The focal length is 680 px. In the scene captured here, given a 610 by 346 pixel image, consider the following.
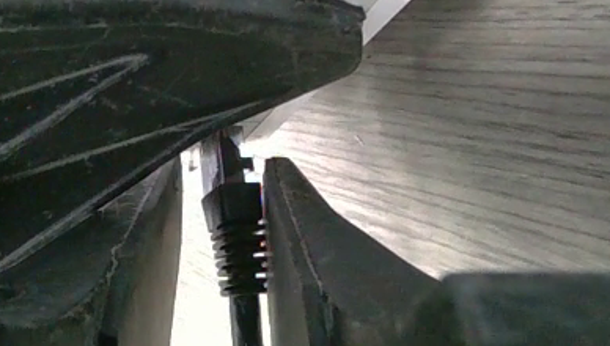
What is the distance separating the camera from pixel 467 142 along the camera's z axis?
138mm

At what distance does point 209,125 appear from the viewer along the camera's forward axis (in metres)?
0.108

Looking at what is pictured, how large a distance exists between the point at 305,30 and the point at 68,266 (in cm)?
4.5

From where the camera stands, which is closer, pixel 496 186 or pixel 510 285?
pixel 510 285

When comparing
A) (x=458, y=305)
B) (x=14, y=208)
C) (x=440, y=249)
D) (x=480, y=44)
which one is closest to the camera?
(x=458, y=305)

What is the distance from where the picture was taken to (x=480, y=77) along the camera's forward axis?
131 mm

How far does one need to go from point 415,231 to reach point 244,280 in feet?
0.150

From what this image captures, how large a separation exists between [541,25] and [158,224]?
73mm

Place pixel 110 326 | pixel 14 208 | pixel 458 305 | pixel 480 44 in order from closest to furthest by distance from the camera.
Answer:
pixel 458 305
pixel 110 326
pixel 14 208
pixel 480 44

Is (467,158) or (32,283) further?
(467,158)

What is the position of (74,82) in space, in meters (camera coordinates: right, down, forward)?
(-0.031, -0.012, 0.087)

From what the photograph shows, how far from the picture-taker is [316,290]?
7.8 centimetres

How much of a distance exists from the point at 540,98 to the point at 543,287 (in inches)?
3.67

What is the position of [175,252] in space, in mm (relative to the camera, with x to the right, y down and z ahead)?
(-27, 16, 140)

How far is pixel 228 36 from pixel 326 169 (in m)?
0.089

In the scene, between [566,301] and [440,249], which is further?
[440,249]

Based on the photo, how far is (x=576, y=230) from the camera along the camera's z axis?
12.5 centimetres

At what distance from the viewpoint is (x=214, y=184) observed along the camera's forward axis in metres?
0.135

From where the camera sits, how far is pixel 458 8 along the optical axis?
0.426 ft

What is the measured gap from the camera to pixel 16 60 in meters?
0.079

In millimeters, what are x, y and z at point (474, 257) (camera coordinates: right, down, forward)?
(34, 17, 146)

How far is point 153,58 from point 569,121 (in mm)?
72

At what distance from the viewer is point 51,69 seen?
83 mm
